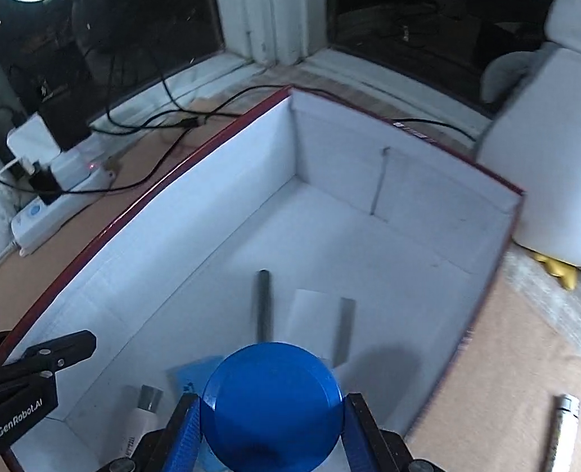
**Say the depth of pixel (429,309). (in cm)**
24.9 centimetres.

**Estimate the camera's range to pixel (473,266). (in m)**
0.256 metres.

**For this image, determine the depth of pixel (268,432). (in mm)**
98 millimetres.

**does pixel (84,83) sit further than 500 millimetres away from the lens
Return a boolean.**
False

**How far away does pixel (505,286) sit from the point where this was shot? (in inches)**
10.3 inches.

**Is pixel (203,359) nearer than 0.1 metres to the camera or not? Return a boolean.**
False

